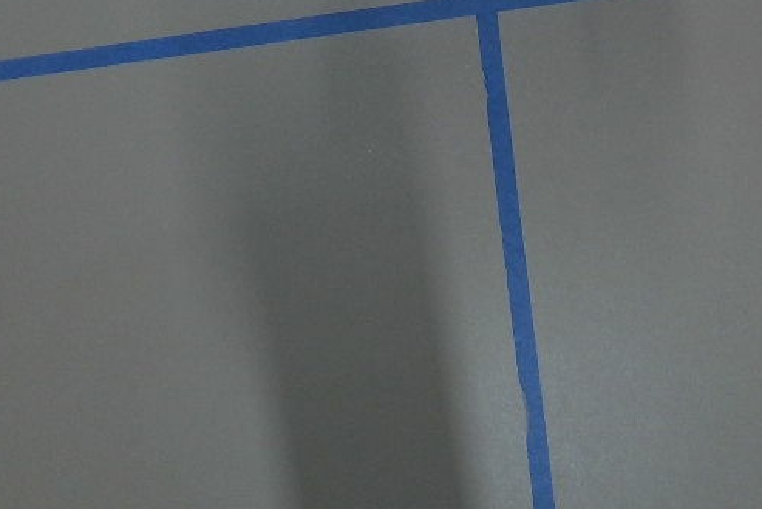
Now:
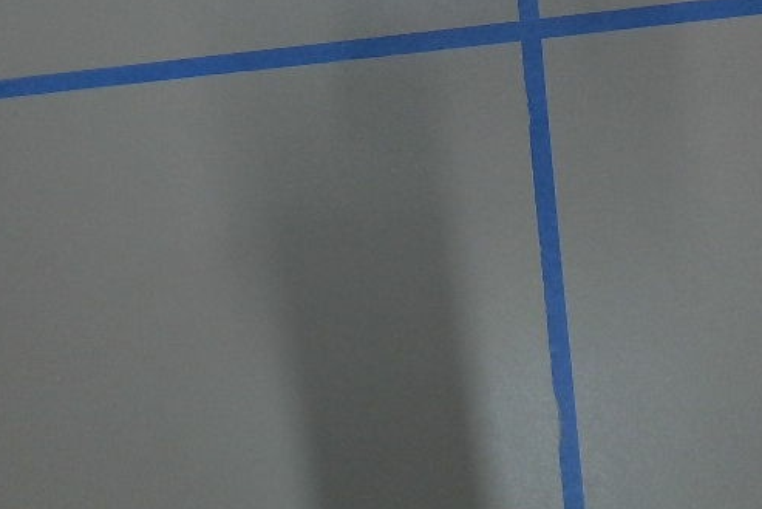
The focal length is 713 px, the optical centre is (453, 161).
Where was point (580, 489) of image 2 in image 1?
[549, 481]
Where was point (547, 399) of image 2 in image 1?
[513, 390]
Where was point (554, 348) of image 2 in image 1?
[518, 337]
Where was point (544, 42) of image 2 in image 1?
[500, 16]
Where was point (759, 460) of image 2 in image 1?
[734, 447]
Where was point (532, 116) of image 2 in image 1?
[490, 95]
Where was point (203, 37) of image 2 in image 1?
[142, 20]
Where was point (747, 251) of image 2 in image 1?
[718, 231]
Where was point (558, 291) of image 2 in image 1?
[522, 277]
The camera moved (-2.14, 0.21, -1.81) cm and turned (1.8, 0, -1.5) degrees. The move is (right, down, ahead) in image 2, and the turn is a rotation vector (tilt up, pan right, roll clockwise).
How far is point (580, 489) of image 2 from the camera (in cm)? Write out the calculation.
Same point in image 1: (549, 481)
Lens distortion: small
Without the rotation = (549, 481) rotated by (-1.8, 0, 1.5) degrees = (542, 511)
Disparity in x = 542 - 580 = -38 px
Pixels from centre = 542 - 453 = 89 px
Depth = (focal length · move right - pixels from centre · move ahead) / disparity = (713 · (-2.14) - 89 · (-1.81)) / (-38) = (-1525.82 - (-161.09)) / (-38) = -1364.73 / (-38) = 35.9 cm
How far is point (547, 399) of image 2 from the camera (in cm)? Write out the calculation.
Same point in image 1: (513, 390)
Lens distortion: small
Without the rotation = (513, 390) rotated by (-1.8, 0, 1.5) degrees = (507, 416)
Disparity in x = 507 - 547 = -40 px
Pixels from centre = 507 - 453 = 54 px
Depth = (focal length · move right - pixels from centre · move ahead) / disparity = (713 · (-2.14) - 54 · (-1.81)) / (-40) = (-1525.82 - (-97.74)) / (-40) = -1428.08 / (-40) = 35.7 cm
